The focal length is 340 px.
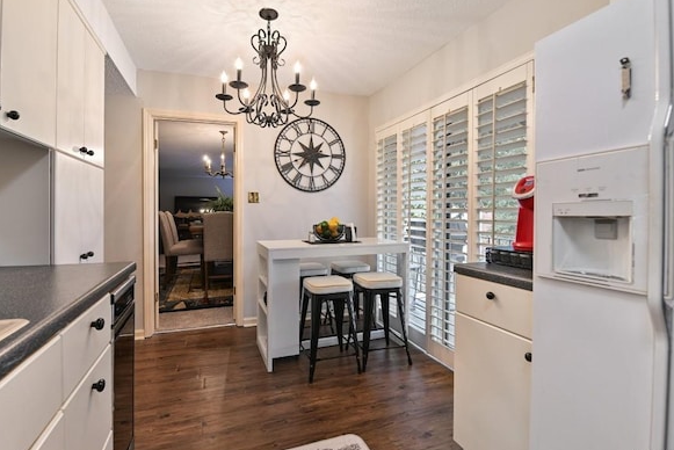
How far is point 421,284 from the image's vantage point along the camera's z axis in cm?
297

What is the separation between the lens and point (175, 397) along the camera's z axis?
2192 millimetres

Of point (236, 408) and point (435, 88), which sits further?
point (435, 88)

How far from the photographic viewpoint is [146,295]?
3.21 m

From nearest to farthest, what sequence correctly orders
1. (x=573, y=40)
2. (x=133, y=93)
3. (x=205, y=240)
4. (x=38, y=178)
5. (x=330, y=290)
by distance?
(x=573, y=40), (x=38, y=178), (x=330, y=290), (x=133, y=93), (x=205, y=240)

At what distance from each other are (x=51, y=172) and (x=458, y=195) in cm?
242

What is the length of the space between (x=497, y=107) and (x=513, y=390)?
5.37 feet

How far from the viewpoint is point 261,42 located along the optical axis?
90.1 inches

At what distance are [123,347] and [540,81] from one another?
6.35ft

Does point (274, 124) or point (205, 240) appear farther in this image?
point (205, 240)

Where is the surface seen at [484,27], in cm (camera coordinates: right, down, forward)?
(101, -136, 238)

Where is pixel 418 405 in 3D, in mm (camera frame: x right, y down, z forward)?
(499, 1111, 2131)

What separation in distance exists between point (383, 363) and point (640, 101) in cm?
232

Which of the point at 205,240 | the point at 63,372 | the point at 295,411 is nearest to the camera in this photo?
the point at 63,372

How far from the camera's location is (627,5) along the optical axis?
0.96 metres

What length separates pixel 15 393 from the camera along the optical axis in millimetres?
631

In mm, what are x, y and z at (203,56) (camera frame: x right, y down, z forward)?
(-1139, -1440, 2889)

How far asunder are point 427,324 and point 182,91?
3.12 metres

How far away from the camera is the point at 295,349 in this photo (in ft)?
8.91

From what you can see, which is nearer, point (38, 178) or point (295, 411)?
point (38, 178)

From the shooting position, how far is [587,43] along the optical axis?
3.47ft

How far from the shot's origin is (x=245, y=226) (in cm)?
351

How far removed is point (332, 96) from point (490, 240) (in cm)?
245
